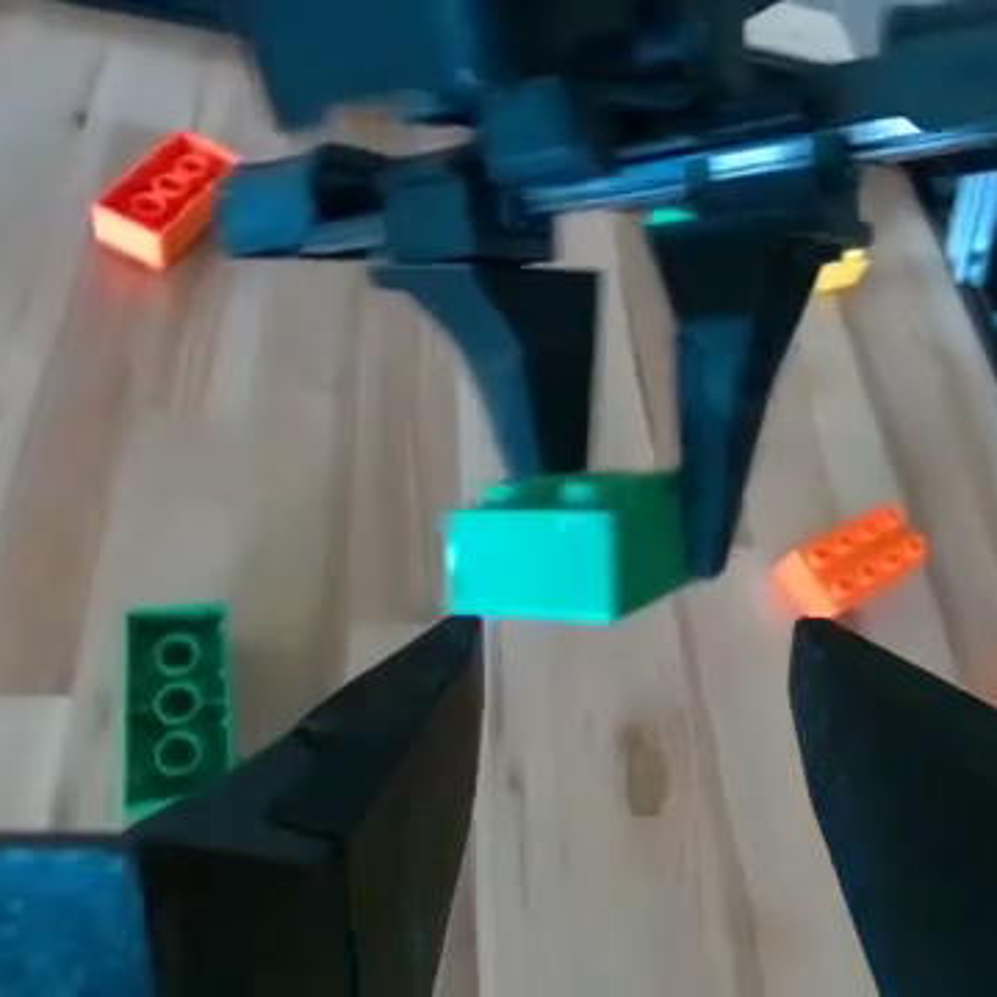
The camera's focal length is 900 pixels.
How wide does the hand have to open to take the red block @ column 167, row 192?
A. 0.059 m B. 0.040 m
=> B
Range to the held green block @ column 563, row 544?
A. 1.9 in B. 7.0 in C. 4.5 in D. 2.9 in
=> B
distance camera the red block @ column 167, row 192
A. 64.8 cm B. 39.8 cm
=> B
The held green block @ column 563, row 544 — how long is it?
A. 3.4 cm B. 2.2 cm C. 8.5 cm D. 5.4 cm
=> D
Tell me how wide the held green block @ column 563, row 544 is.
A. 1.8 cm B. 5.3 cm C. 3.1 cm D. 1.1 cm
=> C
